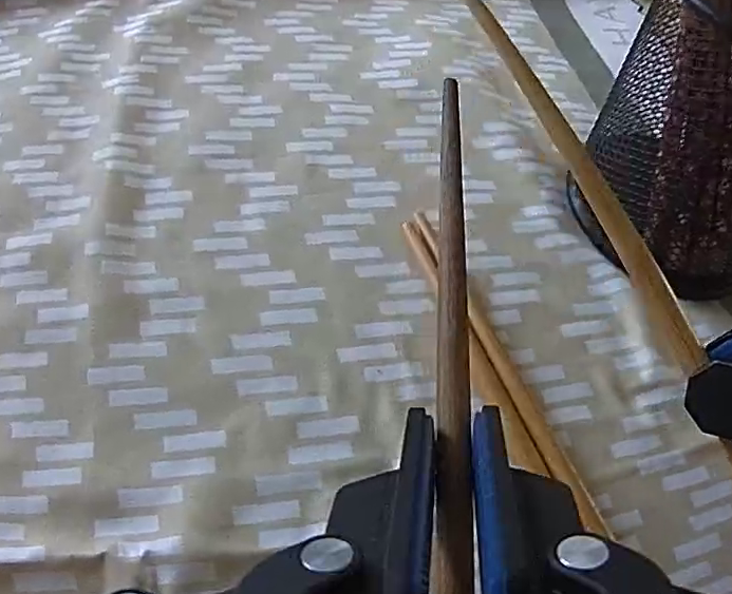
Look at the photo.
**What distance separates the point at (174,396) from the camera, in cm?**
16.2 cm

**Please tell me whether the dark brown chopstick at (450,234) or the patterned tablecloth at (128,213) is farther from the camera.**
the patterned tablecloth

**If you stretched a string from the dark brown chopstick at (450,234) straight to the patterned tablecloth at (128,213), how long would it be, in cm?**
10.2 cm

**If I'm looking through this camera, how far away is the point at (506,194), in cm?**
22.1 cm

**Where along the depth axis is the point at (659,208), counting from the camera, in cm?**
18.8 cm

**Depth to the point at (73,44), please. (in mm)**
238 mm

